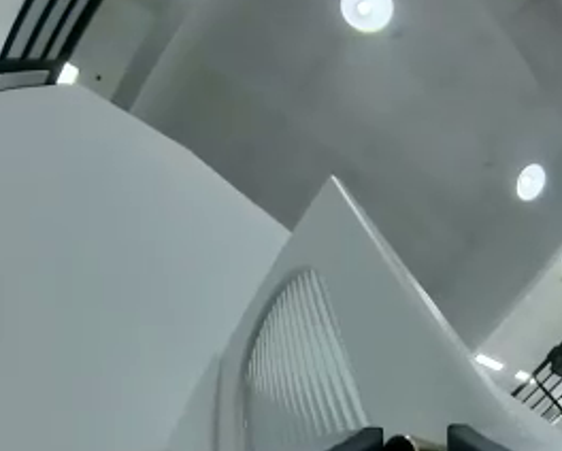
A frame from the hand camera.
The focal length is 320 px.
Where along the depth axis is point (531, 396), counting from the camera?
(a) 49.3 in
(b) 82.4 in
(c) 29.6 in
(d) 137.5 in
(d) 137.5 in
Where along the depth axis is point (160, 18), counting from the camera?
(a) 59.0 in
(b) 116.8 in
(b) 116.8 in
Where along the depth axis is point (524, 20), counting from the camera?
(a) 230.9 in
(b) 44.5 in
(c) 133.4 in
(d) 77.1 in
(c) 133.4 in
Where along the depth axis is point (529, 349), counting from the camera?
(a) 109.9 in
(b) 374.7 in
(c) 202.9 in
(c) 202.9 in
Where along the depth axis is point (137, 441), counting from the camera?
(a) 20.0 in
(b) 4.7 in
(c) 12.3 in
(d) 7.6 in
(a) 20.0 in
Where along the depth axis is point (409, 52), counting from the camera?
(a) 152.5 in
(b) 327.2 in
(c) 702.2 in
(a) 152.5 in
